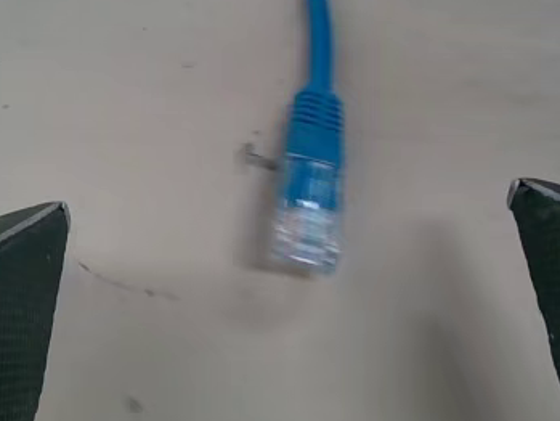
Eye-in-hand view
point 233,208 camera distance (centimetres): 11.8
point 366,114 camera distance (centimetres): 12.7
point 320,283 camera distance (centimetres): 11.2
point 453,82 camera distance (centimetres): 13.3
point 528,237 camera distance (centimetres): 9.6
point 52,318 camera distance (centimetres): 9.5
